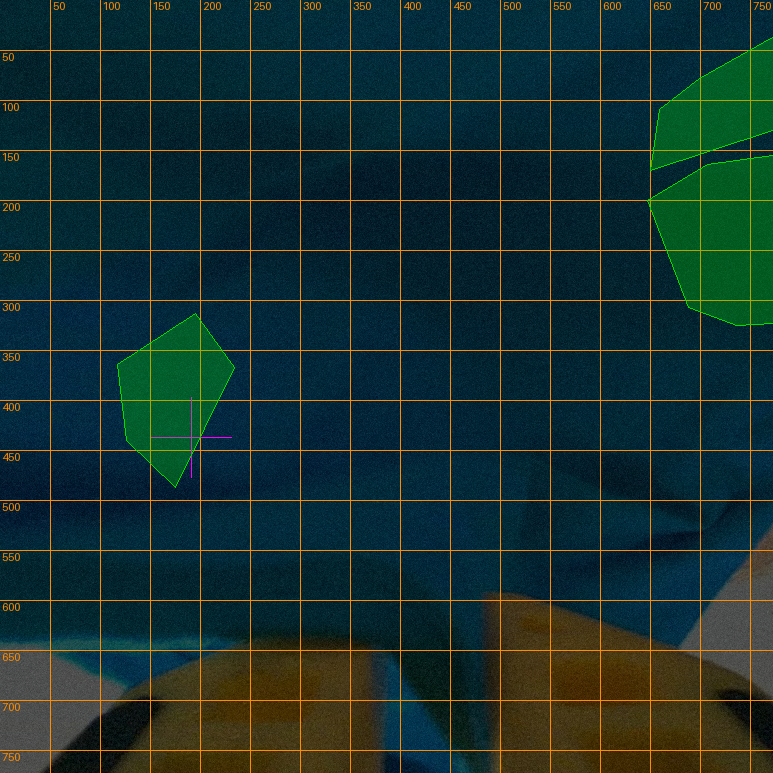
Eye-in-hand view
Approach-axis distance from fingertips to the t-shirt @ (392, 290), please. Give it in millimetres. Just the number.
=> 164
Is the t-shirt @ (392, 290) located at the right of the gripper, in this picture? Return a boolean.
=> false
